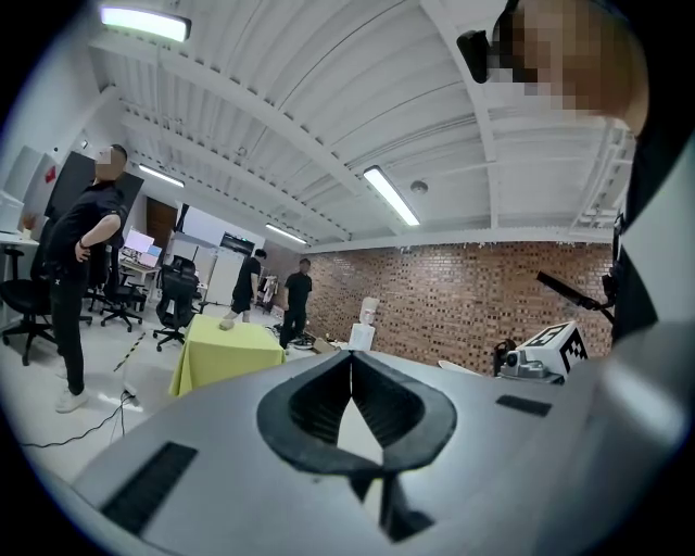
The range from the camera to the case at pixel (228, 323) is 105.1cm.
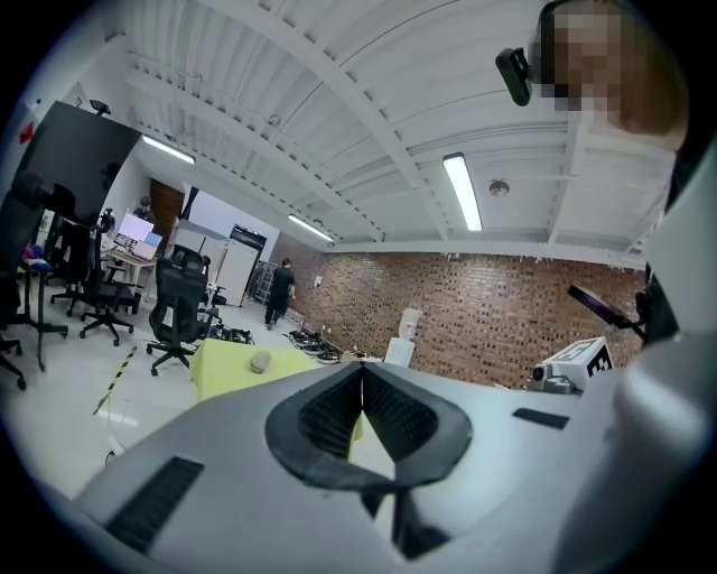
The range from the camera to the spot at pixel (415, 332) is 270.5cm.
